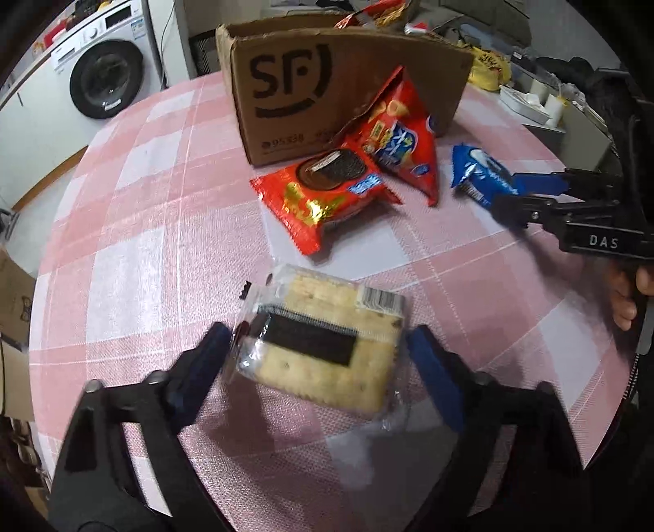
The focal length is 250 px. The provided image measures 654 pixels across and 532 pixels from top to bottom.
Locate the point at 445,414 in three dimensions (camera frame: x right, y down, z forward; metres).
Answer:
(0.043, 0.056, 0.066)

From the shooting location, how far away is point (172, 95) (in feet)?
1.17

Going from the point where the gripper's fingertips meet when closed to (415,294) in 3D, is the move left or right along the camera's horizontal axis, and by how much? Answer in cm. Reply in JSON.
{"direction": "right", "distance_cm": 5.1}

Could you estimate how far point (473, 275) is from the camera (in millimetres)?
136

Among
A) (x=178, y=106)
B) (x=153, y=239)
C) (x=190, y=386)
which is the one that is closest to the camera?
(x=190, y=386)

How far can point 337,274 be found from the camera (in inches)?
5.29

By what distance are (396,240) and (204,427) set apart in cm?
14.9

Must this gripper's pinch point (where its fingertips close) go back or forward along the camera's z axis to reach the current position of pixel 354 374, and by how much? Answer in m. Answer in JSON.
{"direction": "back", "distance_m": 0.027}

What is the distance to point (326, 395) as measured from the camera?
99 millimetres

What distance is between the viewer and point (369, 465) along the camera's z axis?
8.4cm

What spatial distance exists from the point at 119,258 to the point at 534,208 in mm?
308

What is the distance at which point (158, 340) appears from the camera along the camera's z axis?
0.371 feet

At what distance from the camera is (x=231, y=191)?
183mm

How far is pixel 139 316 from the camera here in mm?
120

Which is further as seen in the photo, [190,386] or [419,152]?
[419,152]

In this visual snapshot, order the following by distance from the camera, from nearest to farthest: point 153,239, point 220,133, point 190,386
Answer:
point 190,386 < point 153,239 < point 220,133

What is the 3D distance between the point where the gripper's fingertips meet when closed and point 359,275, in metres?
0.03

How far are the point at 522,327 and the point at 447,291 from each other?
0.06 metres

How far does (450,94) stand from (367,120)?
115 millimetres

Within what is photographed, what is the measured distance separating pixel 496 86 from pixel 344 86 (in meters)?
1.11

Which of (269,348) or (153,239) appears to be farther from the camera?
(153,239)

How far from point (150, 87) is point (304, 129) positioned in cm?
180.8

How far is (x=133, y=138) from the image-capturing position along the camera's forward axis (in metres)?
0.27

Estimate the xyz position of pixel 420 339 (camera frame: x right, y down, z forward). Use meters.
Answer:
(0.043, 0.037, 0.100)

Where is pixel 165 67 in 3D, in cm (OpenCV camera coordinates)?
(-104.4, -123.8, 107.7)

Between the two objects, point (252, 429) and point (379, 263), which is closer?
point (252, 429)

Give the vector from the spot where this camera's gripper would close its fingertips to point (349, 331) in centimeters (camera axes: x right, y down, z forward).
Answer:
(1.3, 0.2, -1.7)
